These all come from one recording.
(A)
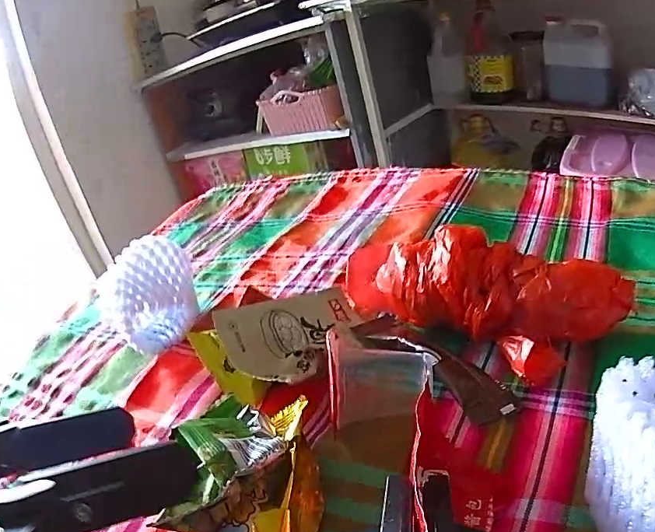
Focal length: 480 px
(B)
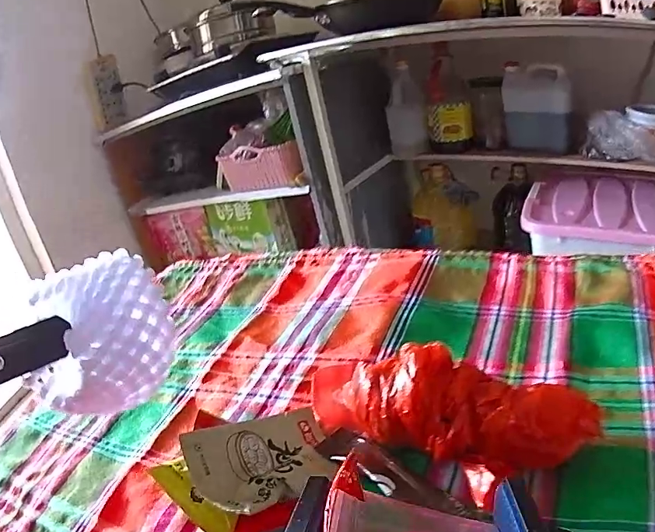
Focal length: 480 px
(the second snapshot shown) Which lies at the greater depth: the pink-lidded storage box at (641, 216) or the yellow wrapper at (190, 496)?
The pink-lidded storage box is more distant.
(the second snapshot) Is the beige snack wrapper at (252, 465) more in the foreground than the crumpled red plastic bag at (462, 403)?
No.
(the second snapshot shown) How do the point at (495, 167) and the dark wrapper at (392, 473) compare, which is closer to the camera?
Closer: the dark wrapper at (392, 473)
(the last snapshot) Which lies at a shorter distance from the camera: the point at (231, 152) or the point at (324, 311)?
The point at (324, 311) is closer to the camera.
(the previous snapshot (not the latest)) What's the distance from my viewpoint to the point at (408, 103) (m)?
Estimated at 1.134 meters.
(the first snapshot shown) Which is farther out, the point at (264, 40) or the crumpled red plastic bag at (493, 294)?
The point at (264, 40), I'd say.
